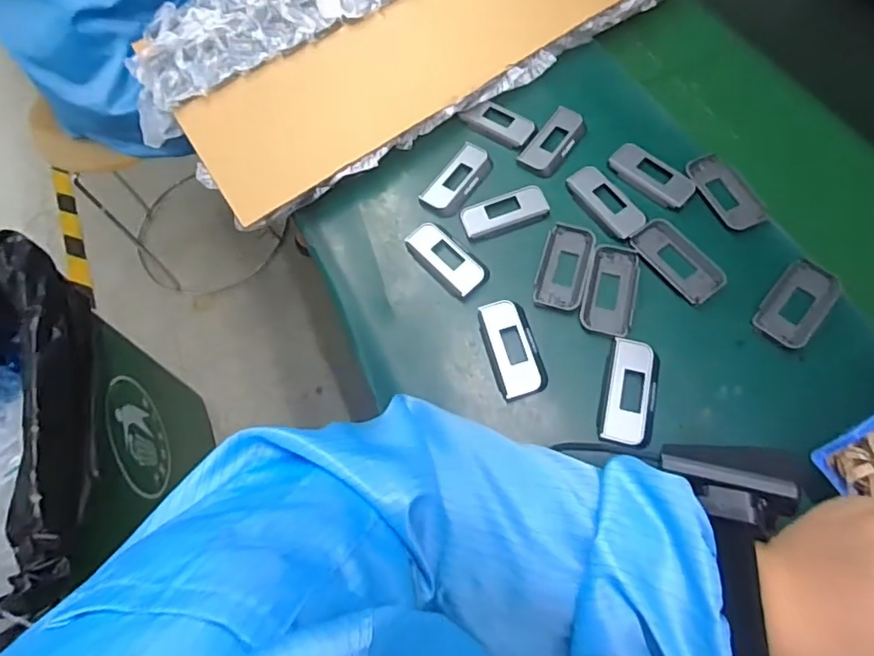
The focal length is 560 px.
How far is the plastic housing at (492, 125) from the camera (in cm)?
53.4
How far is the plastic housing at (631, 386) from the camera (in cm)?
40.3
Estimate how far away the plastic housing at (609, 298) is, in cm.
44.7
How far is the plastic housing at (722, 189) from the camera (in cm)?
47.7
